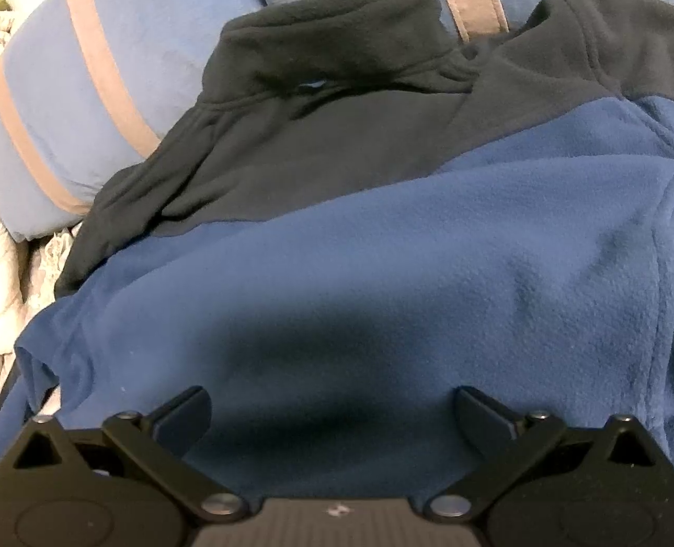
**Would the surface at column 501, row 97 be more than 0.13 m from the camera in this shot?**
Yes

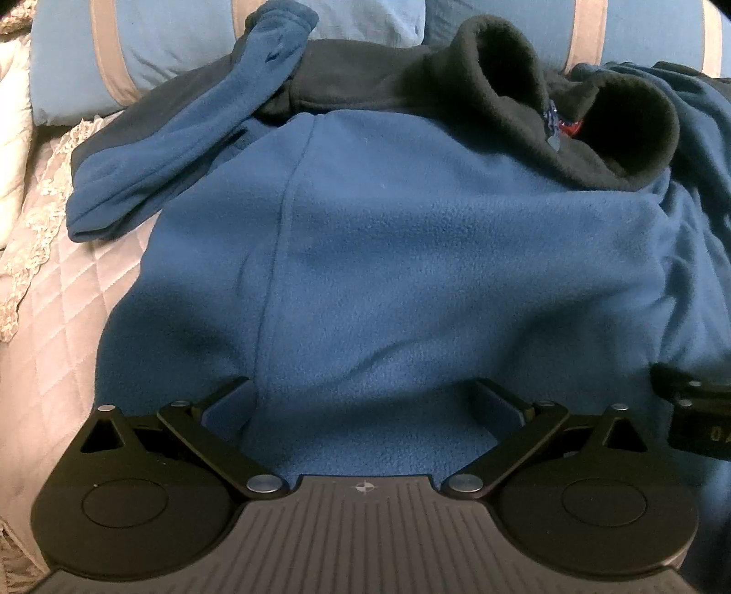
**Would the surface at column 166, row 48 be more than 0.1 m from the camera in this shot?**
Yes

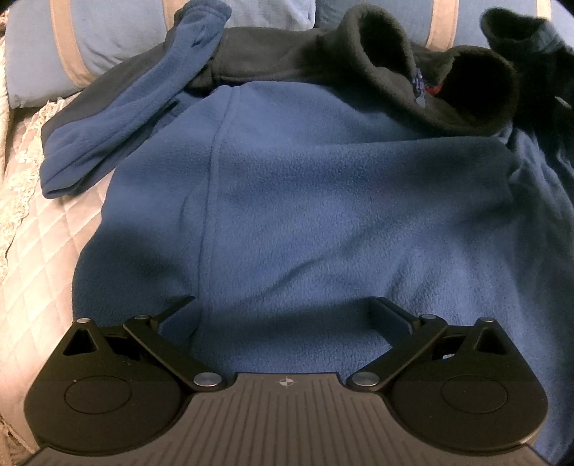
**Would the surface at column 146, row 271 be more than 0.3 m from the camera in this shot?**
No

